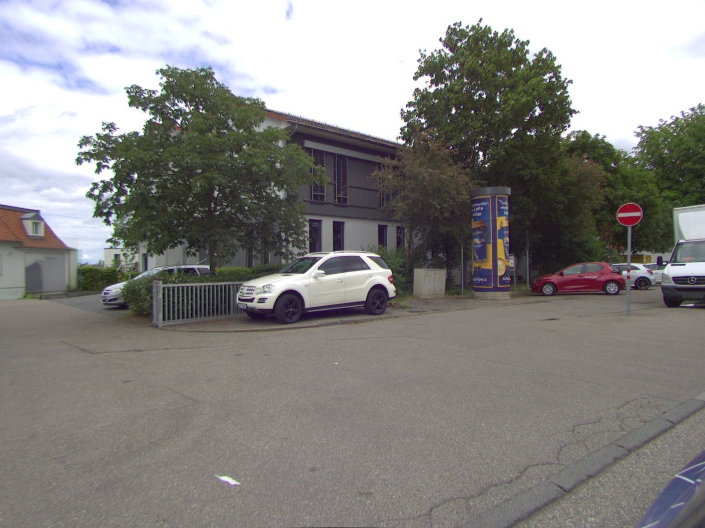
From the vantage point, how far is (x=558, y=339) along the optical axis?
8303 mm

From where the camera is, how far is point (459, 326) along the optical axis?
10.1 metres

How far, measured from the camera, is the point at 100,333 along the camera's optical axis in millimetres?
10155

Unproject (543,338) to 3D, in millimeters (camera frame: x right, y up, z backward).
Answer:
(3589, -1341, -8373)

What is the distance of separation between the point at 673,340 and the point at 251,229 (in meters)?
11.0

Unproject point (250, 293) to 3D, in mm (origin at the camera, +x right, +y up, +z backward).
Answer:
(-2537, -698, -10833)

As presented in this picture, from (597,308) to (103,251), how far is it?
64030mm

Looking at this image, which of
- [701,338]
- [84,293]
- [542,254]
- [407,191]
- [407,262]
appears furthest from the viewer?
[542,254]

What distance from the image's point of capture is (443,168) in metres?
16.1

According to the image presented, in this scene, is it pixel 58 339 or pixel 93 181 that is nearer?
pixel 58 339

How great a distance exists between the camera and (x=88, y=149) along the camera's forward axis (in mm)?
10712

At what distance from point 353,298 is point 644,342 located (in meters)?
6.56

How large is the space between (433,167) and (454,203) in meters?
1.49

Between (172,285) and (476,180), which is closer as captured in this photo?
(172,285)

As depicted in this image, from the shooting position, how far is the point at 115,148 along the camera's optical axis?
1118 centimetres

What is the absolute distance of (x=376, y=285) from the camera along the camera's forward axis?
12.9m

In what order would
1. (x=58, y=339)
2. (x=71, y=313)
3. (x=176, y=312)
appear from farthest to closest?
(x=71, y=313), (x=176, y=312), (x=58, y=339)

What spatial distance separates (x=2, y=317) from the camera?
44.8 ft

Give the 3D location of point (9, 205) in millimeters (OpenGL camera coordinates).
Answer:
(-29466, 4827, -36584)

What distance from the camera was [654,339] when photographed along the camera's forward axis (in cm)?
818

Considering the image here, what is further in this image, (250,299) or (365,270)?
(365,270)

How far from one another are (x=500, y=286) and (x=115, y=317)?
1324cm

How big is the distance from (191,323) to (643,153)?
57.5m
